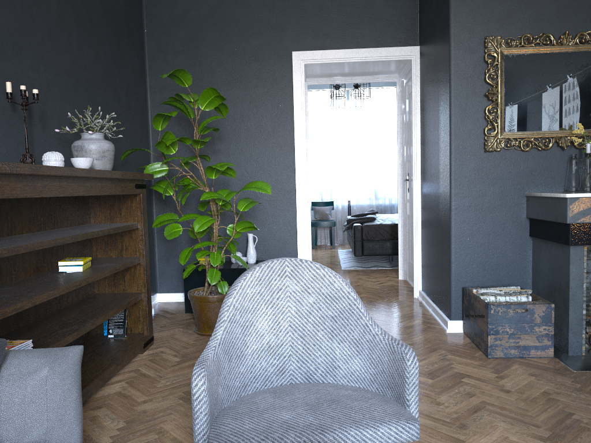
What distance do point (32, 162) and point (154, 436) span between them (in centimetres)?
148

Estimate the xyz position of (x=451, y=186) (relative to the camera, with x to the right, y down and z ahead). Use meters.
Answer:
(1.08, -0.30, 3.56)

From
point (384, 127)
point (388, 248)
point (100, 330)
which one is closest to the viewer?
point (100, 330)

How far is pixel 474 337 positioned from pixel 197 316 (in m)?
1.91

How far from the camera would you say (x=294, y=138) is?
4.72 m

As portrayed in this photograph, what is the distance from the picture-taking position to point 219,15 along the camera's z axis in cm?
466

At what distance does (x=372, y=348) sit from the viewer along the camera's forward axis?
160 centimetres

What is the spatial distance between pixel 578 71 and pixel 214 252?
2.77 m

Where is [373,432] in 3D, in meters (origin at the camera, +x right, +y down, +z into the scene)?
(0.21, 0.54, 1.36)

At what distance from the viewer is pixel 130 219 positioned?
3.44m

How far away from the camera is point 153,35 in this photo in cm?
471

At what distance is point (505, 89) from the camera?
346 cm

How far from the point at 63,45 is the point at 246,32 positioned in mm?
1865

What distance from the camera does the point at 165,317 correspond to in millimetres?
4272

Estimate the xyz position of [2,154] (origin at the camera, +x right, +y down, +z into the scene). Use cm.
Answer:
(-149, -38, 259)

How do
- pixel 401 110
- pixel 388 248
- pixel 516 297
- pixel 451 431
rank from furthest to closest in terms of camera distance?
pixel 388 248 → pixel 401 110 → pixel 516 297 → pixel 451 431

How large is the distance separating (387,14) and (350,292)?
12.1 feet

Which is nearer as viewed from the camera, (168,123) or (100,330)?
(100,330)

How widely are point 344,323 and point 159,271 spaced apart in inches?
140

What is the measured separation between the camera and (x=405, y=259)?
5.65m

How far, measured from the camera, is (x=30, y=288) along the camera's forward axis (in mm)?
2396

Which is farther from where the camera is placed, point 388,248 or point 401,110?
point 388,248

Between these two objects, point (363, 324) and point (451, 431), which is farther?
point (451, 431)
